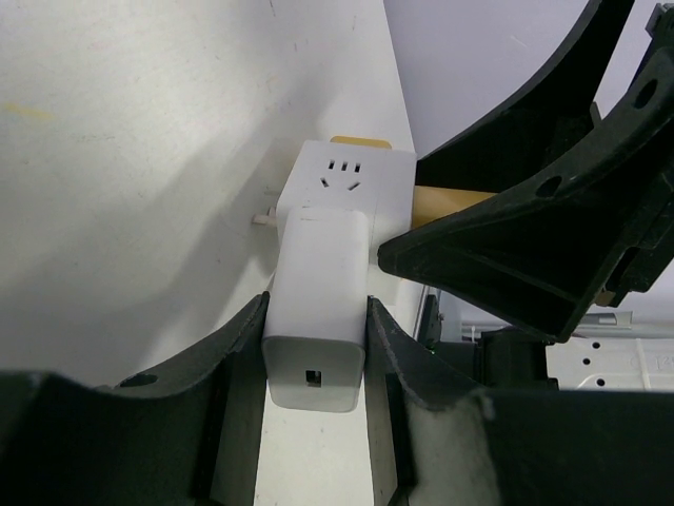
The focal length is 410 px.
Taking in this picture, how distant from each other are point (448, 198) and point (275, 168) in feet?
0.327

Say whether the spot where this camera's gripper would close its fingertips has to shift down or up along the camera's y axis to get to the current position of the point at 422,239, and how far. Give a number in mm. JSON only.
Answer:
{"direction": "up", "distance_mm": 24}

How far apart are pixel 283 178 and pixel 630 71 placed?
48.6cm

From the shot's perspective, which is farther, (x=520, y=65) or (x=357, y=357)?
(x=520, y=65)

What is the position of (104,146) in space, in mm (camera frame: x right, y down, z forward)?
(-79, -37, 139)

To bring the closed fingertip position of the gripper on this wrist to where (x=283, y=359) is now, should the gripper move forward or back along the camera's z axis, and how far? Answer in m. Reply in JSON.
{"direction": "back", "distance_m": 0.026}

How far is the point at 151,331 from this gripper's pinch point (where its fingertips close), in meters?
0.064

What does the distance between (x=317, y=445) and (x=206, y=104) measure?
212 mm

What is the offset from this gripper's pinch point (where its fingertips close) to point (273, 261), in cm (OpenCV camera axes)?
(-2.9, -1.4, 8.1)

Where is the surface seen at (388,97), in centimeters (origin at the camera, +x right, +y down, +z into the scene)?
(5.9, -17.7, 46.1)

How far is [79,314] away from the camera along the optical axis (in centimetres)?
12.8

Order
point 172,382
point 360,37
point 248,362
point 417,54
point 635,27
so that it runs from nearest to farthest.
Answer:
point 172,382, point 248,362, point 360,37, point 635,27, point 417,54

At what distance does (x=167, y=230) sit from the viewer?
163 mm

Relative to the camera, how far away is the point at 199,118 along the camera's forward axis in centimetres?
18.2

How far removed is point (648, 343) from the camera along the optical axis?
390mm

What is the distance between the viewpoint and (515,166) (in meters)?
0.200

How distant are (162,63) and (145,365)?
0.118 meters

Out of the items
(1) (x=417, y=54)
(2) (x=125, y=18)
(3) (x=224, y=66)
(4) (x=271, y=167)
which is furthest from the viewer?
(1) (x=417, y=54)

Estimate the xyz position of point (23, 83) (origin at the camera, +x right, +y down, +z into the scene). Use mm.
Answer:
(-89, -49, 117)

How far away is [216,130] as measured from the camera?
0.629ft

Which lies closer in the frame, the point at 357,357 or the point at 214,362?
the point at 214,362

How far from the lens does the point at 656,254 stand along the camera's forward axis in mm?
133

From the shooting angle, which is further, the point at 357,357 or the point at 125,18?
the point at 125,18

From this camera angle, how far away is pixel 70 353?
125 millimetres

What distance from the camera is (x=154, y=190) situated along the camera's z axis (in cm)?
15.8

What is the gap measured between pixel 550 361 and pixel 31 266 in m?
0.449
